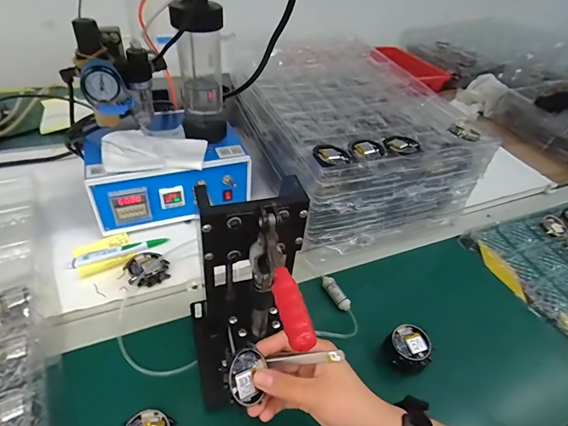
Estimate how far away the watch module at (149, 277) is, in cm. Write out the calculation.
Opposite edges: (122, 268), (168, 268)
Physical size ≈ 6.4 cm
Apparent size = 168 − 122 = 46 px
Focal length ≈ 360 px
Depth = focal length × physical size ÷ apparent size = 360 × 6.4 ÷ 46 = 50.1 cm
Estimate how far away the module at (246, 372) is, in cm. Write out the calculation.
Opposite edges: (252, 346), (246, 408)
Physical size ≈ 5.3 cm
Apparent size = √((252 − 246)² + (408 − 346)²) = 62 px
Depth = focal length × physical size ÷ apparent size = 360 × 5.3 ÷ 62 = 30.8 cm
